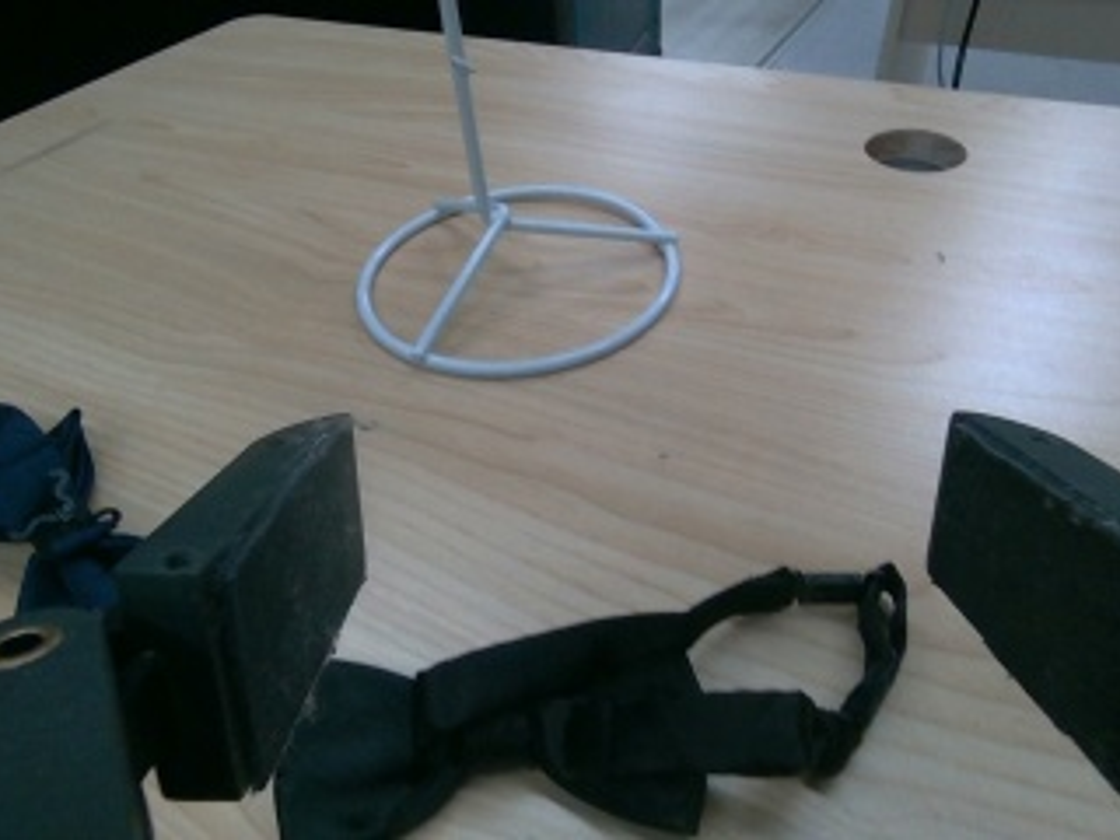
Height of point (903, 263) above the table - 0.0 cm.
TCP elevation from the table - 10.0 cm.
